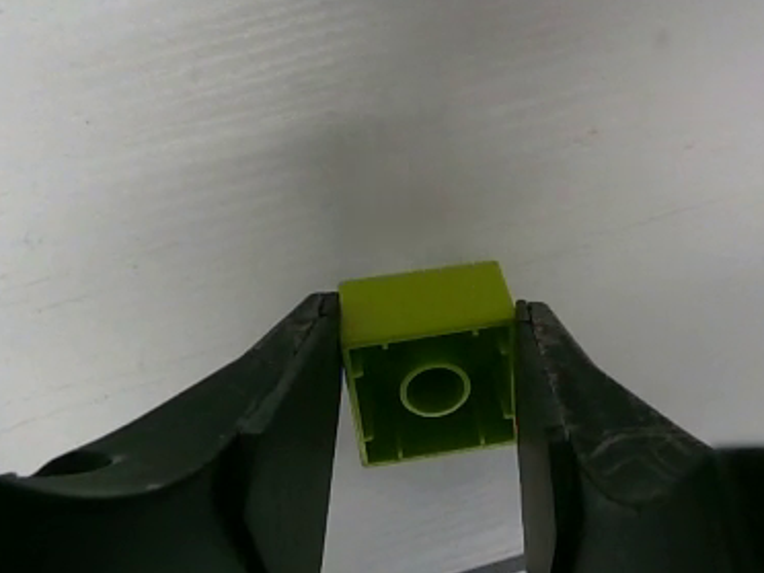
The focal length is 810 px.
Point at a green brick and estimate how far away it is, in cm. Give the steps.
Pixel: (426, 333)
Edges: (420, 271), (444, 452)
Span in the image = √((444 - 420)² + (452 - 271)²) = 183 px
Actual span ≈ 3.5 cm
Depth = focal length × actual span / span in the image = 810 × 3.5 / 183 = 15.5 cm
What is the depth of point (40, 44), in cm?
14.9
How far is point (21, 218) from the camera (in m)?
0.163
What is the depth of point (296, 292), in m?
0.179
